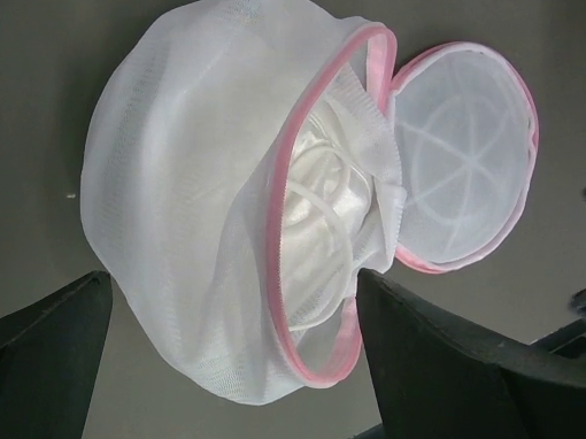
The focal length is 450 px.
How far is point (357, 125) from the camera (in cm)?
22.9
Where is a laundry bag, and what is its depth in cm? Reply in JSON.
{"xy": [208, 179], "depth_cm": 19.3}
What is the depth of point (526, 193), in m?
0.350
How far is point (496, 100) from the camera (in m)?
0.318
